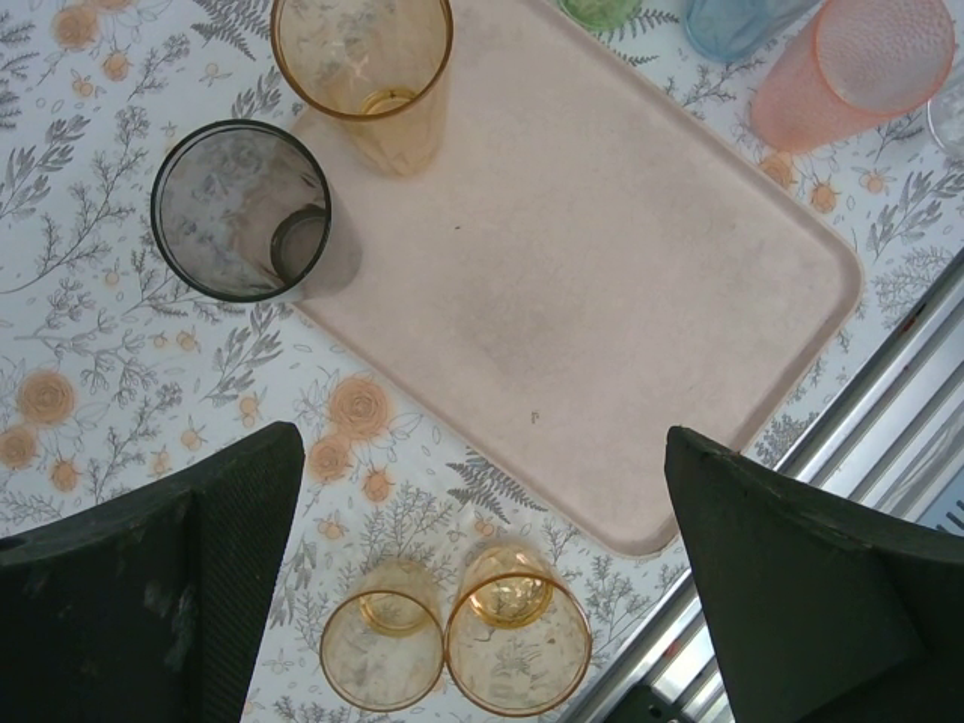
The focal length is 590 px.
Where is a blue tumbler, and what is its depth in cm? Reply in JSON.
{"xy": [725, 29], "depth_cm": 37.8}
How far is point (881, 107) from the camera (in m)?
0.318
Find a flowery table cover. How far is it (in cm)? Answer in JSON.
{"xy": [131, 375], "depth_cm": 41.2}
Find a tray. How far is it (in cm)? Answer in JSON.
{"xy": [591, 282], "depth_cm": 41.0}
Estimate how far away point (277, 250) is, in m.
0.400
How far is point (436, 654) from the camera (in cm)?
36.4
